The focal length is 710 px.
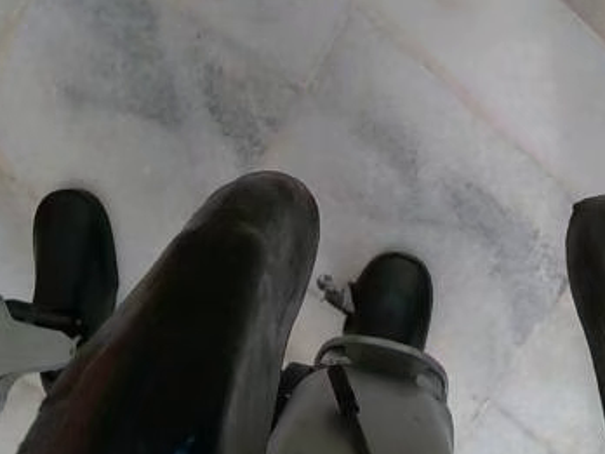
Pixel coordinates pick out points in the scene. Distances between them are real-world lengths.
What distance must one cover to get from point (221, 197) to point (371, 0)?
0.576 m

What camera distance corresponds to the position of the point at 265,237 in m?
0.079

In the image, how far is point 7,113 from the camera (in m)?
0.683

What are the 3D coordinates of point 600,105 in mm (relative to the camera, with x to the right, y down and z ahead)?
(265, -108, 589)

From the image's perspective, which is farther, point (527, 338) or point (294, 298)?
point (527, 338)

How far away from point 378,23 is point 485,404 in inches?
14.06

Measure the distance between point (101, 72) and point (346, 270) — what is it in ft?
0.960

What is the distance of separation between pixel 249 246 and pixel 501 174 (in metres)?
0.565

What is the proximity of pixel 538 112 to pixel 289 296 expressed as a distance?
1.855 feet

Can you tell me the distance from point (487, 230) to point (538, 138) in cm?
9.4

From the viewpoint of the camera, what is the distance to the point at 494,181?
61.0 centimetres

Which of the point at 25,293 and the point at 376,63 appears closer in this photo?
the point at 376,63

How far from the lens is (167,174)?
661 mm

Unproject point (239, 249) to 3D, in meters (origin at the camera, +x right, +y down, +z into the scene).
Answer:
(-0.007, 0.002, 0.075)

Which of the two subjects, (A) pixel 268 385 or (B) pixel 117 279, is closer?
(A) pixel 268 385

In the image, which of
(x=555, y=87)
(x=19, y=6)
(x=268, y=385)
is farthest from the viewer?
(x=19, y=6)

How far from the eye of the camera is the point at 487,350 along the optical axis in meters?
0.621

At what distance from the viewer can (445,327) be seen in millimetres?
627

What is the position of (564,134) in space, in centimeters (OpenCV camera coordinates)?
(23.3, -8.2, 59.6)

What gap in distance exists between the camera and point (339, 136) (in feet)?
2.072

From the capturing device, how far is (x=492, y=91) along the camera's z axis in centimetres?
60.5

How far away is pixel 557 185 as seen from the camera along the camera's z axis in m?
0.600

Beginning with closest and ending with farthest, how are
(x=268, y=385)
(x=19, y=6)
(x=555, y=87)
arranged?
(x=268, y=385), (x=555, y=87), (x=19, y=6)
